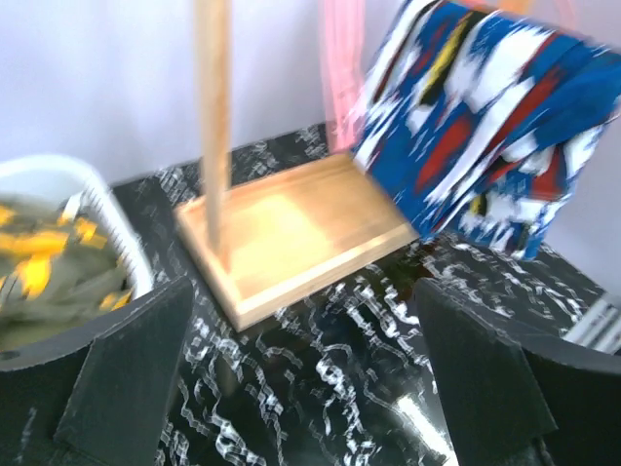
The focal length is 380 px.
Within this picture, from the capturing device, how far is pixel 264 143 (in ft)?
2.904

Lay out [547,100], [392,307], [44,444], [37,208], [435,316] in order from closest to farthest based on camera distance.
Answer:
1. [44,444]
2. [435,316]
3. [547,100]
4. [37,208]
5. [392,307]

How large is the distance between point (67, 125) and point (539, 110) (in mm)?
660

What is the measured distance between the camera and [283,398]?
51.8 cm

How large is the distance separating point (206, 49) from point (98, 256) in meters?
0.261

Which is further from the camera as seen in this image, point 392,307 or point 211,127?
point 392,307

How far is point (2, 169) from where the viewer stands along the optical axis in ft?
1.721

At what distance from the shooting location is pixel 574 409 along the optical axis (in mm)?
61

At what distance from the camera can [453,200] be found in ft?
1.551

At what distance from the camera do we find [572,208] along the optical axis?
77.0 centimetres

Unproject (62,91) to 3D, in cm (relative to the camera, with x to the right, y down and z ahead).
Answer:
(-37.0, -21.2, 56.5)

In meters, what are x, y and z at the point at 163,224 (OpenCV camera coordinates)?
(-0.265, -0.015, 0.684)

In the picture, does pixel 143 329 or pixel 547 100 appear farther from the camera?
pixel 547 100

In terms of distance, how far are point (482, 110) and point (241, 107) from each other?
51.5 cm

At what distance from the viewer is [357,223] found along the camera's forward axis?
75.1 centimetres

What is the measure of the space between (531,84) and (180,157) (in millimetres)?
640

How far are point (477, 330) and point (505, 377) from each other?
0.60 inches

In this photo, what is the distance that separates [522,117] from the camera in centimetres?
38.8

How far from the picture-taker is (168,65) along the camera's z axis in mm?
635

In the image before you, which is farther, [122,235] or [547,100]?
[122,235]

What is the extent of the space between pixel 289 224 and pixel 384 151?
0.249m

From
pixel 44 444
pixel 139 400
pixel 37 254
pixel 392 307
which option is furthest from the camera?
pixel 392 307

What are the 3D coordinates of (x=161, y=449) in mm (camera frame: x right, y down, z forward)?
(-182, 264, 456)
